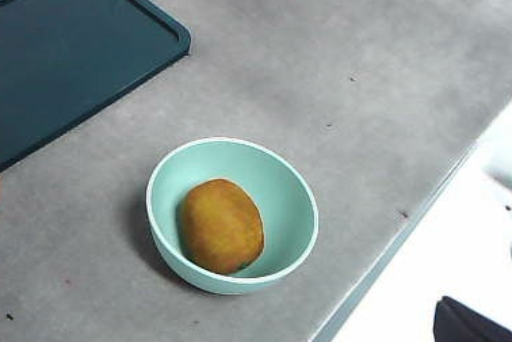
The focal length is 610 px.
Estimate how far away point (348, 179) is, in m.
0.53
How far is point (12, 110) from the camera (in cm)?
50.1
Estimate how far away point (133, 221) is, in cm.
46.3
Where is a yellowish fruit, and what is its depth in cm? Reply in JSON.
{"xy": [221, 225], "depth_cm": 42.1}
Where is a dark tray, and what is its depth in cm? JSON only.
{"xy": [30, 56], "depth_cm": 54.3}
